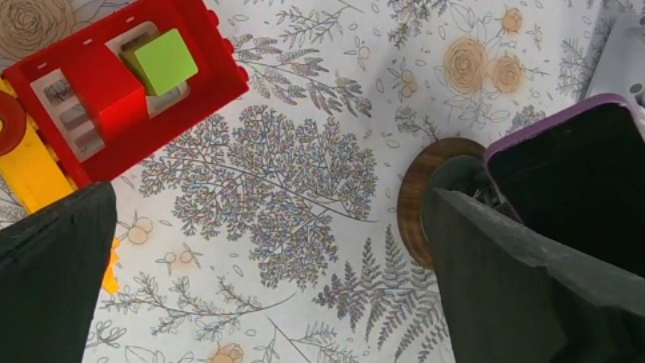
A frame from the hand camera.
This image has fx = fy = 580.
Does nudging the phone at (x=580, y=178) toward the left edge of the picture mean closing in on the green block at (x=160, y=59) sideways?
Answer: yes
If the gripper were lined up over the phone but meant to reach the green block at (x=160, y=59), which way should it shift in the image, right or left?
Answer: left
